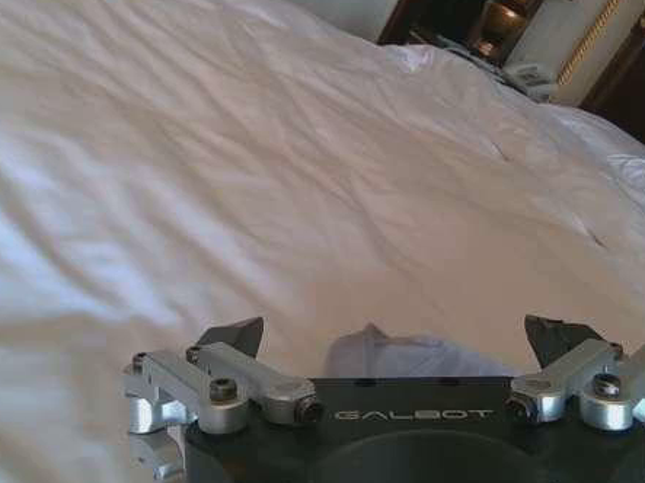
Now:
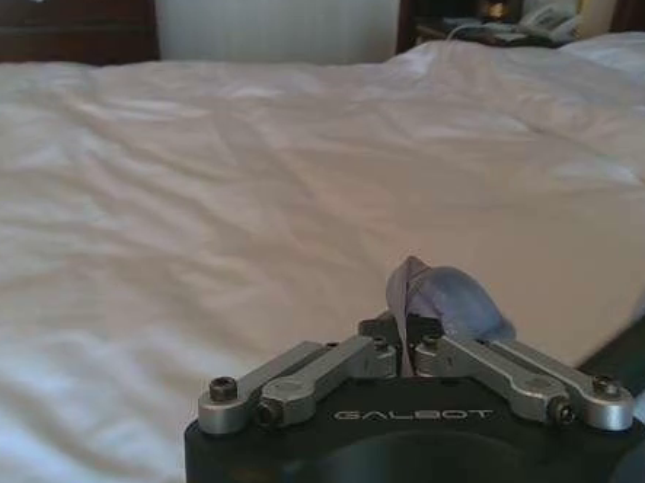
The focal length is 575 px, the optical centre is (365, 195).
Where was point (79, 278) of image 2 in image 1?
[70, 93]
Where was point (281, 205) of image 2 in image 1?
[281, 118]
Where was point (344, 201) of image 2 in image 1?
[338, 141]
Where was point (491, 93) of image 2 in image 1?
[475, 112]
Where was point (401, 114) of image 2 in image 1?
[394, 93]
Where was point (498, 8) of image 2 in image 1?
[488, 47]
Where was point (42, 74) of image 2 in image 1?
out of view
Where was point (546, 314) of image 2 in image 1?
[506, 309]
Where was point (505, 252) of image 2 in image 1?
[477, 244]
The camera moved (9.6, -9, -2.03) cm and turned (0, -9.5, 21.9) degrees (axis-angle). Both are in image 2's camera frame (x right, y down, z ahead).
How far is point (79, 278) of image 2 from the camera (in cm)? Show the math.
Same point in image 1: (70, 93)
Lens distortion: small
With the camera's turn undone = (70, 93) rotated by (0, 9.5, -21.9) degrees = (165, 192)
Disparity in x = 165 − 79 = 86 px
Pixels from centre = 165 − 365 = -200 px
Depth = (focal length × move right − pixels from centre × move ahead) / disparity = (575 × 9.6 − (-200) × (-2.03)) / 86 = (5520 − 406) / 86 = 5114 / 86 = 59.5 cm
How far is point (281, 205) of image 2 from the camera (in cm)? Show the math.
Same point in image 1: (281, 118)
Lens distortion: small
With the camera's turn undone = (281, 118) rotated by (0, 9.5, -21.9) degrees = (352, 138)
Disparity in x = 352 − 281 = 71 px
Pixels from centre = 352 − 365 = -13 px
Depth = (focal length × move right − pixels from centre × move ahead) / disparity = (575 × 9.6 − (-13) × (-2.03)) / 71 = (5520 − 26.39) / 71 = 5493.61 / 71 = 77.4 cm
